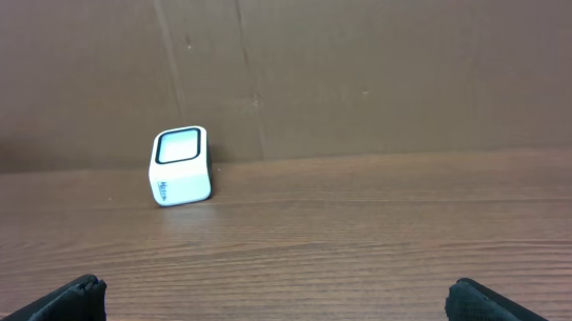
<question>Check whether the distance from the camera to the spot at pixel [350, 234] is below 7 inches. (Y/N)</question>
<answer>N</answer>
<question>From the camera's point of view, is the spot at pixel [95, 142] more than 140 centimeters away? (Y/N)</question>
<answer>N</answer>
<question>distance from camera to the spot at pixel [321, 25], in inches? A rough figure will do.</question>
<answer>22 inches</answer>
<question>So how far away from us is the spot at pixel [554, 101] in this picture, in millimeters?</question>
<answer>532 millimeters</answer>
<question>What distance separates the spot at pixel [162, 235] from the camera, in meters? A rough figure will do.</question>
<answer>0.46 meters</answer>
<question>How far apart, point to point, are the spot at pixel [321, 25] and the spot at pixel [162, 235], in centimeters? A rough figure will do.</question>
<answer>40 centimeters</answer>
